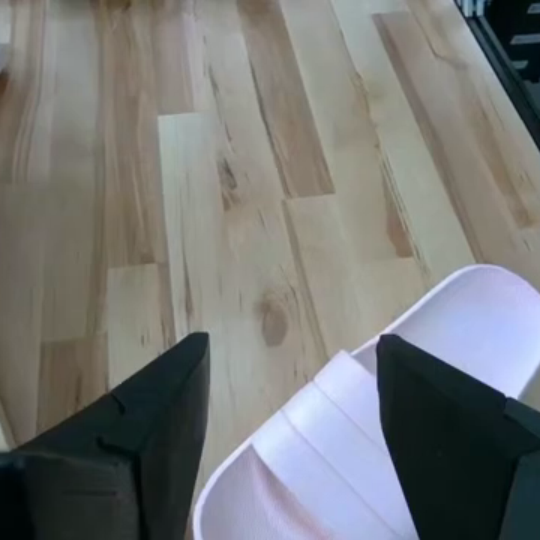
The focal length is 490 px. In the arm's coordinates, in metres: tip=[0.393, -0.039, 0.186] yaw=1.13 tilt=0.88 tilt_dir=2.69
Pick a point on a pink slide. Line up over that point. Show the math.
Pink slide: pixel (305, 485)
Where the gripper would land: (274, 468)
Error right in the picture ≈ 0.015 m
Error up in the picture ≈ -0.007 m
Picture right, in the arm's axes = (cos(yaw), sin(yaw)) = (cos(1.13), sin(1.13)) = (0.427, 0.904)
Picture up, in the arm's axes = (-sin(yaw), cos(yaw)) = (-0.904, 0.427)
Move = error right × picture right + error up × picture up = 0.015 × (0.427, 0.904) + (-0.007) × (-0.904, 0.427) = (0.013, 0.011) m
Goal = tip + move = (0.393, -0.039) + (0.013, 0.011) = (0.406, -0.028) m
Length of the move = √(0.013² + 0.011²) = 0.017 m
Lined up to begin with (within 0.02 m)? 0.017 < 0.02, so yes
